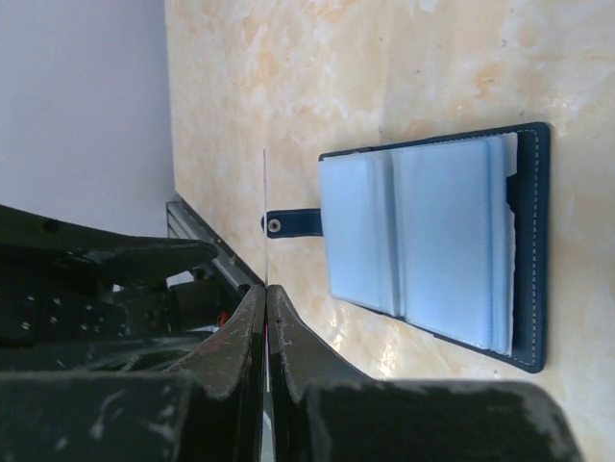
**Question:** Depth-wise, the point at 25,271 or the point at 177,219: which comes first? Tell me briefly.
**Answer:** It looks like the point at 25,271 is nearer.

**Question:** How far away does the point at 327,218 sit from the point where this was shot? Use millimetres. Roughly is fine. Tell me briefly.
**Answer:** Close to 289 mm.

**Question:** Roughly how far is the point at 433,59 from the point at 177,219 in the actual scene? Use millimetres. Roughly is fine. Tell me briefly.
**Answer:** About 592 mm, straight-line.

**Question:** How far off is the point at 342,344 from whoever took this picture? Use millimetres. Roughly is fine. Tell me briefly.
**Answer:** Around 318 mm.

**Question:** Let me know the depth of the point at 347,69. Use millimetres. Roughly is fine. Tell me briefly.
**Answer:** About 268 mm.

**Question:** Need the camera-distance difference: the point at 351,34 minus the point at 433,59. Use millimetres. Roughly is fine. Tell me briefly.
**Answer:** Something like 50 mm.

**Question:** how far apart the point at 342,344 and the point at 351,34
Use millimetres. Roughly is fine. Tell me briefly.
**Answer:** About 216 mm, straight-line.

**Question:** how far is the point at 327,218 from the point at 347,69 in real life
Use millimetres. Roughly is fine. Tell me briefly.
**Answer:** It comes to 97 mm.

